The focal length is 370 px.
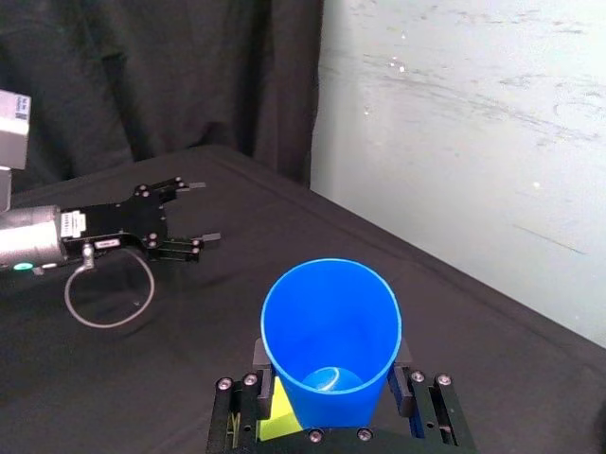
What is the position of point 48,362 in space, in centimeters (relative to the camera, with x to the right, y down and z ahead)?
(-26.8, 13.5, 38.4)

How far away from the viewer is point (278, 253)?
540 mm

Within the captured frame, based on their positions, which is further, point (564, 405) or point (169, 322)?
point (169, 322)

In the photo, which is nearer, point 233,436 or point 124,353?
point 233,436

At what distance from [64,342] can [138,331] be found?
0.077m

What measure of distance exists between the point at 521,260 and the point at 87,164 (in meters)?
0.876

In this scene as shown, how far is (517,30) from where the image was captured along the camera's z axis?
1.904 ft

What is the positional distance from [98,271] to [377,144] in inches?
25.33

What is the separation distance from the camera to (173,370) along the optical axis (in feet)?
1.239

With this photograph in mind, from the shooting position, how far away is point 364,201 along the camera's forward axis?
0.988m

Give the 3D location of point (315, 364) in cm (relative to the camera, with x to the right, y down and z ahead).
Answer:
(0.5, 7.5, 21.1)

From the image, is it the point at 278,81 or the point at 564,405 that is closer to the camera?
the point at 564,405

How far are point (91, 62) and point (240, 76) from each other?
0.284 m

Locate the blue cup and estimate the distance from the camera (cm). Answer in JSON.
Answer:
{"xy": [331, 335], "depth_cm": 19.9}

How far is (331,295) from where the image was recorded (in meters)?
0.185

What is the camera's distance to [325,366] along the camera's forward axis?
214 mm

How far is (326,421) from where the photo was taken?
0.160 m

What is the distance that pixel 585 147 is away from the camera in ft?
1.857
